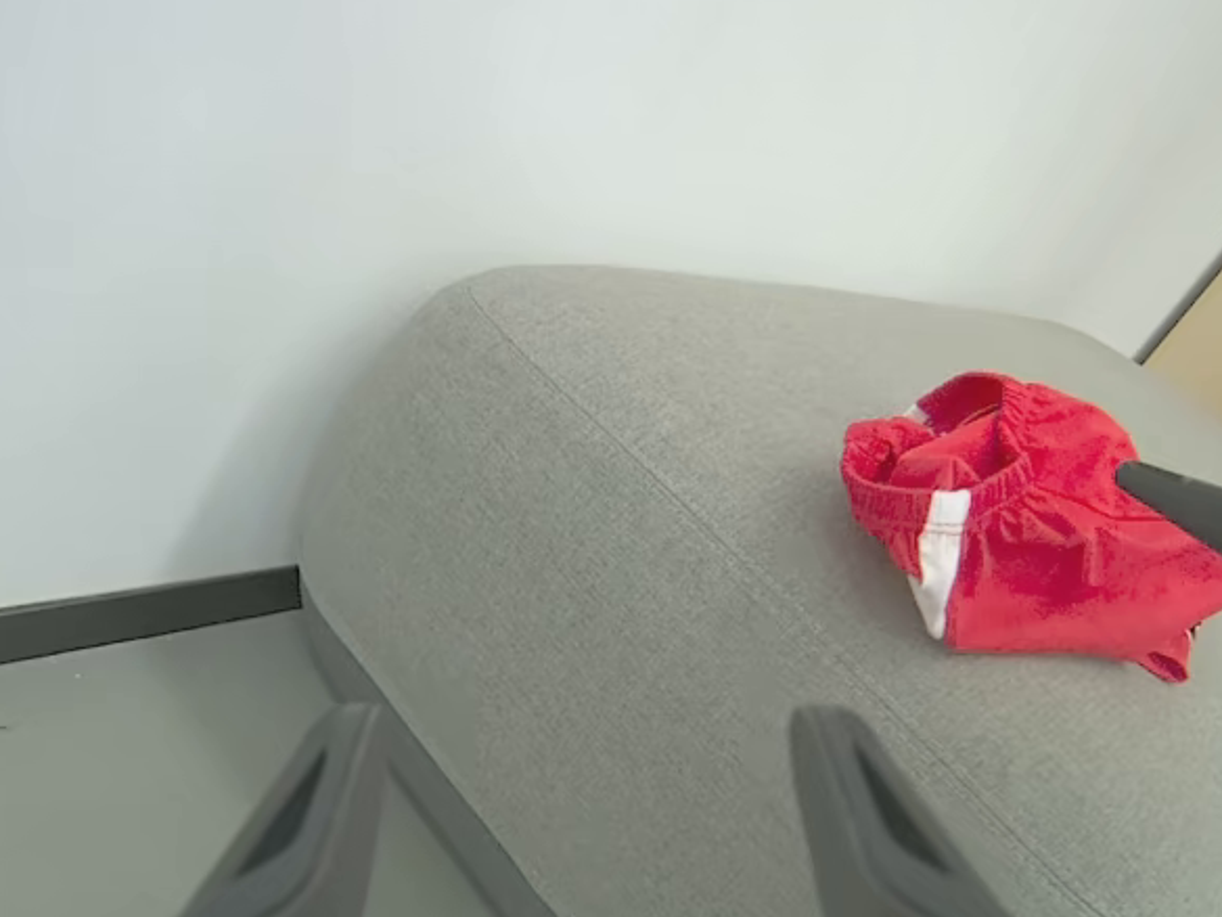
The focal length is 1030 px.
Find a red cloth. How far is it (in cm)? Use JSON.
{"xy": [1051, 570], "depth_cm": 45.3}
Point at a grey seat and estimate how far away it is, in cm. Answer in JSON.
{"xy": [603, 585], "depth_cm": 49.5}
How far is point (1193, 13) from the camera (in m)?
0.993
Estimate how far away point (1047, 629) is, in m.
0.458
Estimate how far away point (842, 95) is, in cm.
74.9
